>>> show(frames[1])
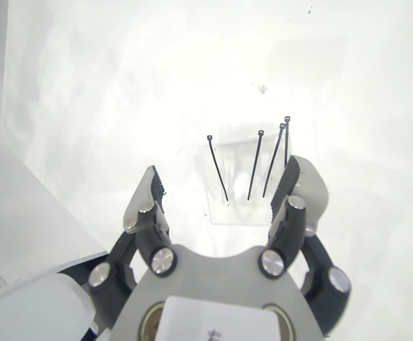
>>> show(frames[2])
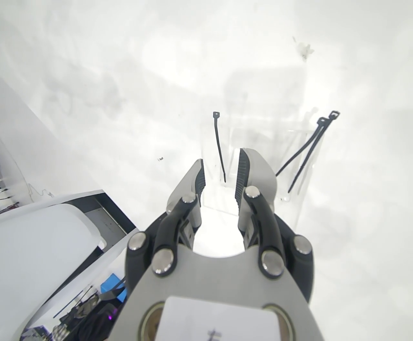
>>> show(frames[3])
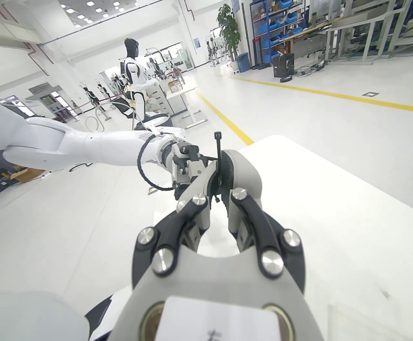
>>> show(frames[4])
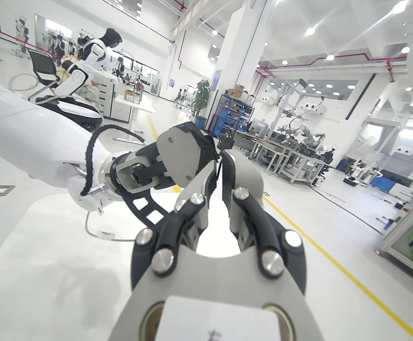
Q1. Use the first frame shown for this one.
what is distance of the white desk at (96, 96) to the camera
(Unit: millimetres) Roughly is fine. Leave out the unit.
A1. 246

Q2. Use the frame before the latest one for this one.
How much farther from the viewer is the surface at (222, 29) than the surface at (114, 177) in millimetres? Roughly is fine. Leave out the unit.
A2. 2230

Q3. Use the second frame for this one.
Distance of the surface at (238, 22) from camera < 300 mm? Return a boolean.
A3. True

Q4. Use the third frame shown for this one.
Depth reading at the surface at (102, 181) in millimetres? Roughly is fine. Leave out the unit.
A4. 2284

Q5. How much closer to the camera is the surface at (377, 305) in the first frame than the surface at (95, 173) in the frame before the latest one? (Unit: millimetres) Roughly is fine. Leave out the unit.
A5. 2374

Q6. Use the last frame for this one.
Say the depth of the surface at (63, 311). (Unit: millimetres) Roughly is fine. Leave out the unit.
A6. 236

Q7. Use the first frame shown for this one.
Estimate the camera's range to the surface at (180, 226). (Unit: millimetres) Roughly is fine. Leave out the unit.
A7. 233

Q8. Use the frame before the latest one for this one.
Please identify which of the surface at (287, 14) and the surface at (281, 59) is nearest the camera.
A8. surface at (281, 59)

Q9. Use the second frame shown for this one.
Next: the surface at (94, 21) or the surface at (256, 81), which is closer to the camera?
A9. surface at (256, 81)

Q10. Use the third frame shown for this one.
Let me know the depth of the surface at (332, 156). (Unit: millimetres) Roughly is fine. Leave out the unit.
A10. 1322

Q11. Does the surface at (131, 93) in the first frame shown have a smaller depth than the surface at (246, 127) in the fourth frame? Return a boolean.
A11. True

